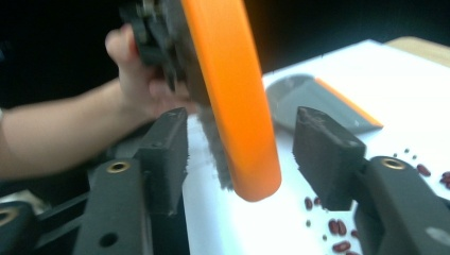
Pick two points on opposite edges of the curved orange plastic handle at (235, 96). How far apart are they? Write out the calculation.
Actual size ≈ 1.9 cm
Endpoints: (211, 103), (263, 88)
Size in the image = √((263 - 211)² + (103 - 88)²) = 54 px
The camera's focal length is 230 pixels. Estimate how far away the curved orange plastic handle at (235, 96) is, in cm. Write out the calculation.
Distance = focal length · actual size / size in the image = 230 · 1.9 / 54 = 8.1 cm
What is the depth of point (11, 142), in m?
0.33
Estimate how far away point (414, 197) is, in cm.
5.6
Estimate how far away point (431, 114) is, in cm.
33.3
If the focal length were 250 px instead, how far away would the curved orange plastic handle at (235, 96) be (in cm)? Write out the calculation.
Distance = focal length · actual size / size in the image = 250 · 1.9 / 54 = 8.8 cm
